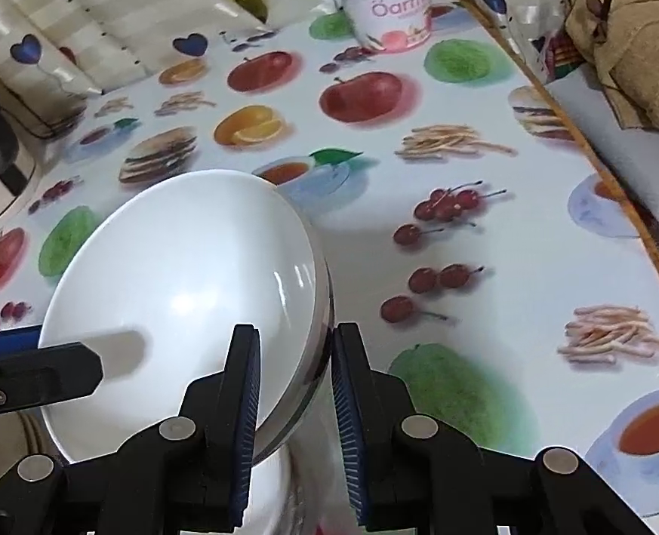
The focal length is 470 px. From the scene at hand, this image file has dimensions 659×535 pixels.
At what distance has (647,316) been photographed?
0.749ft

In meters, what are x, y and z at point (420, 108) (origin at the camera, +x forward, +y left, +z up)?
(0.390, -0.082, 0.139)

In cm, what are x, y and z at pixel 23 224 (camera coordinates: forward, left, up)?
(46.2, 36.0, 4.3)

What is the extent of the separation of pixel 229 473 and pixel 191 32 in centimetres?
61.1

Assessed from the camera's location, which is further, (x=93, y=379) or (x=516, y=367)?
(x=516, y=367)

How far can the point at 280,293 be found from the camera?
0.540ft

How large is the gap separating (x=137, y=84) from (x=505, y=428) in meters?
0.625

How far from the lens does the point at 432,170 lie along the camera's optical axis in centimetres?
34.3

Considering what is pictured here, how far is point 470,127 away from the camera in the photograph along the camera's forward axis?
35.8 cm

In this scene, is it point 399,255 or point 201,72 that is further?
point 201,72

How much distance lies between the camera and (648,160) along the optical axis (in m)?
0.475

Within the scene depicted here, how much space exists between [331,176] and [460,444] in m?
0.309

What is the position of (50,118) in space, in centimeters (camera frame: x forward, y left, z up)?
(59.7, 43.0, 22.4)

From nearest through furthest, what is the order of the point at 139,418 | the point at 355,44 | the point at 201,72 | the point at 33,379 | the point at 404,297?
1. the point at 33,379
2. the point at 139,418
3. the point at 404,297
4. the point at 355,44
5. the point at 201,72

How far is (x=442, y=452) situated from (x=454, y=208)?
260 mm

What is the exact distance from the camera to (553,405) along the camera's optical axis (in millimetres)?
223

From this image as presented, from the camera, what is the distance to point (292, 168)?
0.387 meters

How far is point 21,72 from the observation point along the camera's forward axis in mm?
500

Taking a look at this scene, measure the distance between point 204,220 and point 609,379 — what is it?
224mm

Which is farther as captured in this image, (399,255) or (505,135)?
(505,135)

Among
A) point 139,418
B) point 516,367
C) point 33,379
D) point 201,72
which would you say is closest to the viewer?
point 33,379

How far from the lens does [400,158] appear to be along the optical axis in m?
0.360

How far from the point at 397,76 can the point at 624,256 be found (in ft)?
0.924
